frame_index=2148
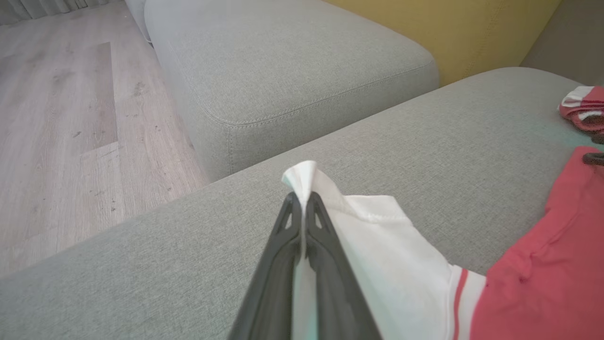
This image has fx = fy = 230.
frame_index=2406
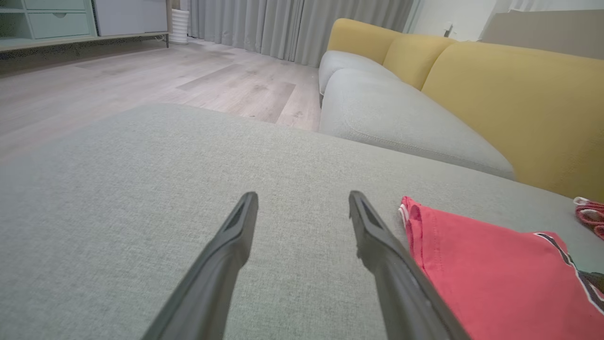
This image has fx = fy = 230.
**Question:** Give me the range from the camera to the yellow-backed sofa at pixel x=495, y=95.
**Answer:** Approximately 0.871 m.

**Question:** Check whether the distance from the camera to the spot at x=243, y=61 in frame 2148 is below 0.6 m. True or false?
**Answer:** True.

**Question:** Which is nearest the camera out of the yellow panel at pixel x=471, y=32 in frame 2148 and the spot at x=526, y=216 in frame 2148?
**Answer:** The spot at x=526, y=216 in frame 2148.

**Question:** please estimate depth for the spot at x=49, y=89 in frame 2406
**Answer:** Approximately 1.151 m.

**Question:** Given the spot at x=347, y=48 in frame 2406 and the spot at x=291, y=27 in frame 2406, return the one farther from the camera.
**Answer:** The spot at x=291, y=27 in frame 2406.

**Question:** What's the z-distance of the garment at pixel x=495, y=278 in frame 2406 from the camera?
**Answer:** Approximately 0.187 m.

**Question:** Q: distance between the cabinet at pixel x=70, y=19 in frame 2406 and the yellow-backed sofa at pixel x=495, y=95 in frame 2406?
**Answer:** Approximately 2.419 m.

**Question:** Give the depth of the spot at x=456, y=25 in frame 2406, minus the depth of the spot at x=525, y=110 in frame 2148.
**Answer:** 1.508 m.

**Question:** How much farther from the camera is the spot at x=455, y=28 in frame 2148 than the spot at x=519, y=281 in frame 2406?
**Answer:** 0.334 m.

